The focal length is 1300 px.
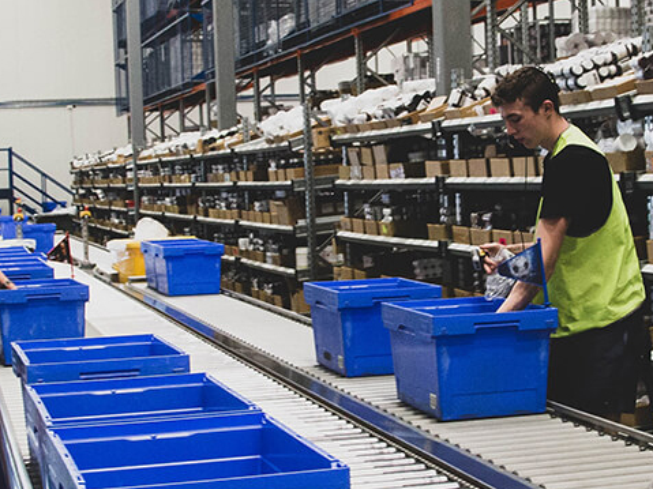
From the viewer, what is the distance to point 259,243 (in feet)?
44.0

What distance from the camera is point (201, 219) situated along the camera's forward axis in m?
15.6

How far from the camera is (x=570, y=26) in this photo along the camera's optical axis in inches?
421

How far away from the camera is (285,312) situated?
682cm

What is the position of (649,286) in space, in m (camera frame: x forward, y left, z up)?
(6.39, -1.61, -0.21)

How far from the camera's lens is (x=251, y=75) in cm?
1774

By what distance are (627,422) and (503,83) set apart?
3019mm

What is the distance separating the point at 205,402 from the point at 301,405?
82cm

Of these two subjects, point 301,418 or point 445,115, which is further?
point 445,115

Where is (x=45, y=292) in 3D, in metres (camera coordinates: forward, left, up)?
(5.76, 1.20, -0.21)

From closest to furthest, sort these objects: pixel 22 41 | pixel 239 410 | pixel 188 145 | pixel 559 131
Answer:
pixel 239 410 < pixel 559 131 < pixel 188 145 < pixel 22 41

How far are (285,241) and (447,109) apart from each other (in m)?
5.27

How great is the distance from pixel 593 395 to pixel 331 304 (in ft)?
3.50

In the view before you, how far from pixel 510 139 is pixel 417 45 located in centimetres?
1189

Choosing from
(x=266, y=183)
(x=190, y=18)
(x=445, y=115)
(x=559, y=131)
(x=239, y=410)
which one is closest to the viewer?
(x=239, y=410)

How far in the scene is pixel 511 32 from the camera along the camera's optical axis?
10896mm

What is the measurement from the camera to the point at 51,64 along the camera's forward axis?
30.5 meters

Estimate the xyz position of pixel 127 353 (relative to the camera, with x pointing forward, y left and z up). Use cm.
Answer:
(457, 68, -38)

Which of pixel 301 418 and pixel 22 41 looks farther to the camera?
pixel 22 41

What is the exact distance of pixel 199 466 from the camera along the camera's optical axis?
7.58 feet

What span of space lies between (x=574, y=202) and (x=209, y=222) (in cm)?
1224

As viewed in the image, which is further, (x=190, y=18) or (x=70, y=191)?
(x=70, y=191)

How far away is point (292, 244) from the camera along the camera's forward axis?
12.7 metres
